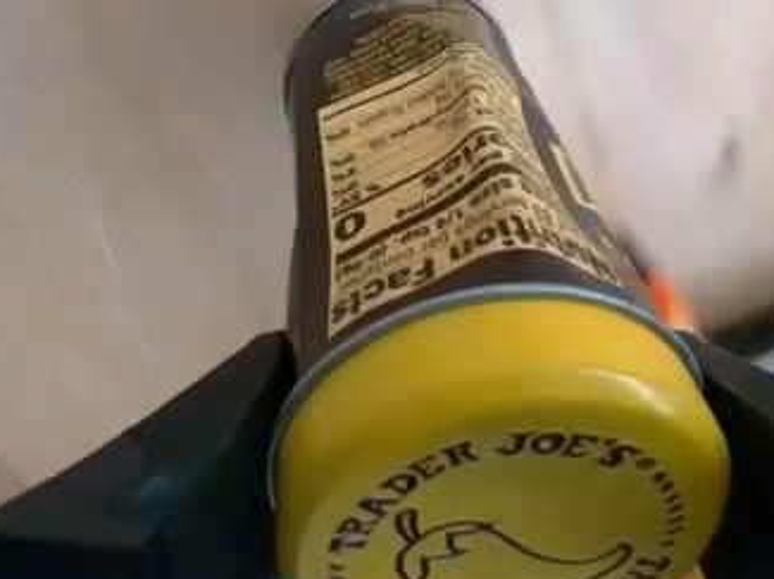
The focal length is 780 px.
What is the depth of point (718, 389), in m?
0.086
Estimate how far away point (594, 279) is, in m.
0.080
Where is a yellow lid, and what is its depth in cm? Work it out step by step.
Pixel: (506, 465)
Edges: (277, 480), (727, 480)
Span in pixels = 727 - 277 = 450 px
True span ≈ 4.5 cm
Depth = focal length · true span / span in pixels = 780 · 4.5 / 450 = 7.8 cm
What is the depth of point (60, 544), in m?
0.041
